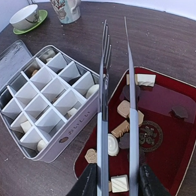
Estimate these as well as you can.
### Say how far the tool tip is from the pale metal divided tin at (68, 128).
Approximately 5.7 inches.

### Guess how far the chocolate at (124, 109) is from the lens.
It's about 10.1 inches away.

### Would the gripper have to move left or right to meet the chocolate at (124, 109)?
Right, no doubt.

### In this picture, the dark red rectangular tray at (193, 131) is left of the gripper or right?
My answer: right.

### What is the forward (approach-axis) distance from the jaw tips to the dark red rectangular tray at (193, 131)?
Something like 4.6 inches.

